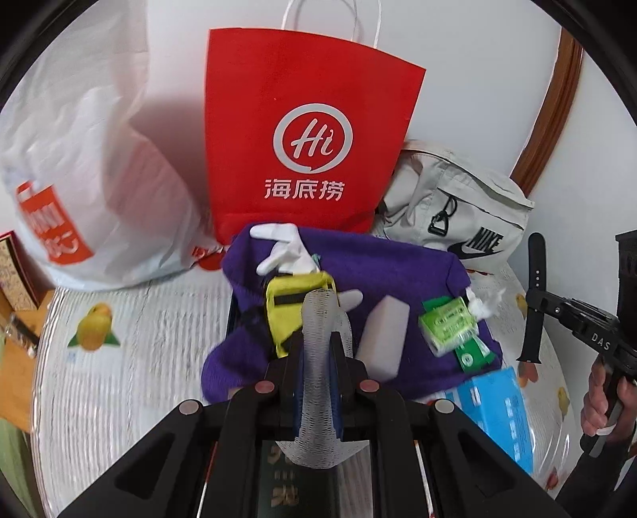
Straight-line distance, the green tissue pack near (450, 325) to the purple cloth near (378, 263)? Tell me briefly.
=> Estimated: 5.4 in.
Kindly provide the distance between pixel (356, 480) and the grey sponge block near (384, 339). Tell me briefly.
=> Roughly 5.7 in in a straight line.
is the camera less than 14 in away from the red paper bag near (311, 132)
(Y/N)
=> Y
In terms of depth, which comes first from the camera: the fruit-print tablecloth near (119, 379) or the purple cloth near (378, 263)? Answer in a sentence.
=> The fruit-print tablecloth is nearer.
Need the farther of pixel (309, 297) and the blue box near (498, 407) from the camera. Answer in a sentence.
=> The blue box near (498, 407) is further away.
